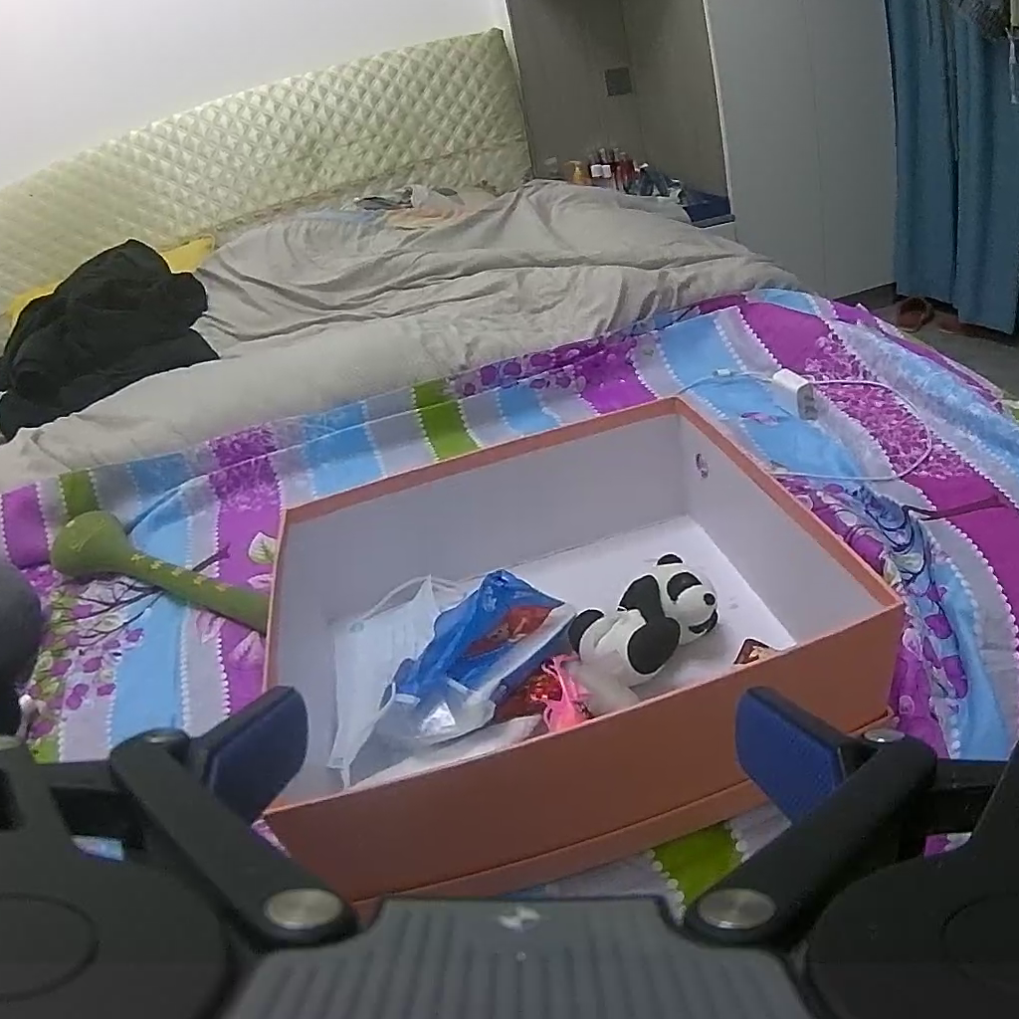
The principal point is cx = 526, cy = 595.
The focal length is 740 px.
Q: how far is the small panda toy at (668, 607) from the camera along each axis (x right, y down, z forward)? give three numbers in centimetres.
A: (9.7, 5.9, 48.9)
